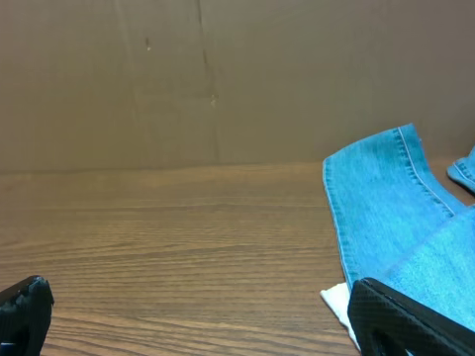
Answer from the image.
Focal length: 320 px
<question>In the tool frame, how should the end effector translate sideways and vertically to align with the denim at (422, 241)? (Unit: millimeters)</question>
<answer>right by 237, down by 134</answer>
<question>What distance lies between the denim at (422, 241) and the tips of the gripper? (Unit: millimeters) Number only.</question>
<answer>344</answer>
